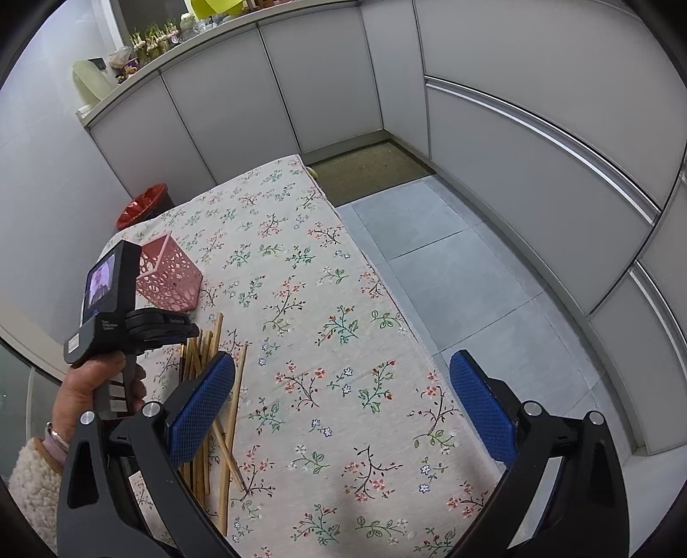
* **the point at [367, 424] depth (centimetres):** 21.4
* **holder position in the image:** [169, 278]
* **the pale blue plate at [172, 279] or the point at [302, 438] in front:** Not in frame.
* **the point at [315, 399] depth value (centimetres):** 24.0
